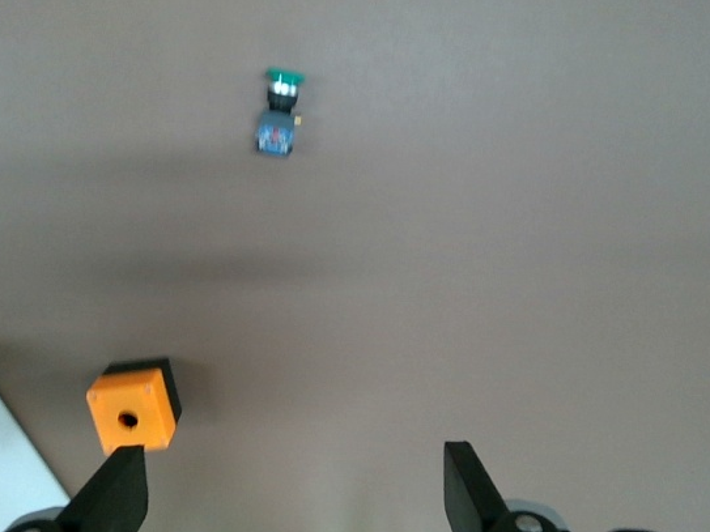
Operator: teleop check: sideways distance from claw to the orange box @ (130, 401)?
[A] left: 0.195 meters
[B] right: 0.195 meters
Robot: A
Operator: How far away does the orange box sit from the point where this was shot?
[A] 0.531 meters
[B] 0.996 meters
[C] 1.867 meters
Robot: A
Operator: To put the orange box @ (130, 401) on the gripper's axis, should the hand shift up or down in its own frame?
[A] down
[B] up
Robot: A
